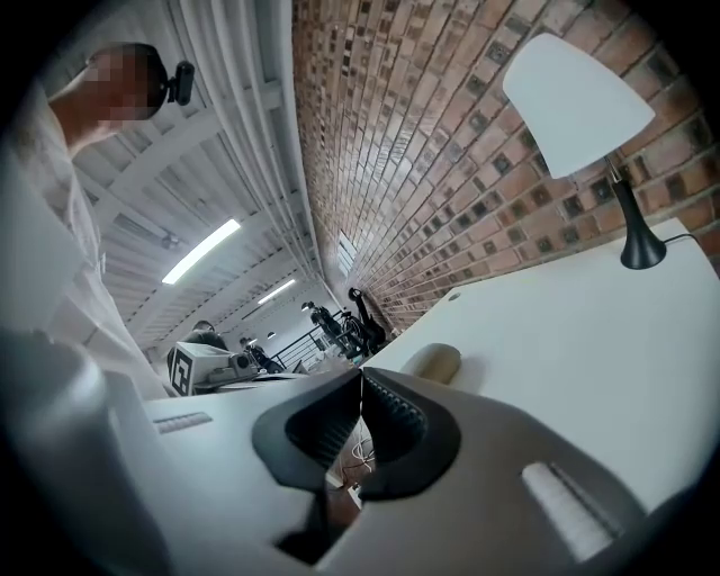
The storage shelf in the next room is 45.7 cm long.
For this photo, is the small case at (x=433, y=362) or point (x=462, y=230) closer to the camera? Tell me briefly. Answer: It looks like the small case at (x=433, y=362) is nearer.
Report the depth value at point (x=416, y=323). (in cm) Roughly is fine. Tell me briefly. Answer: Looks like 68cm.
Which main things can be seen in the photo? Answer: A lamp, a table, a rounded beige object, a gripper, a person, ceiling lights and a brick wall are in view.
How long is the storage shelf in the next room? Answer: 45.7 cm
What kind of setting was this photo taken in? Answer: An indoor workshop or lab
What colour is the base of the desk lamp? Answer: Black
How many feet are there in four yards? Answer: 12 feet
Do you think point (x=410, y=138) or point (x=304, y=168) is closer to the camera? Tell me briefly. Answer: The nearer one is point (x=410, y=138).
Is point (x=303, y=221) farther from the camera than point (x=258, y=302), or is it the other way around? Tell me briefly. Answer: Point (x=258, y=302), it's more distant.
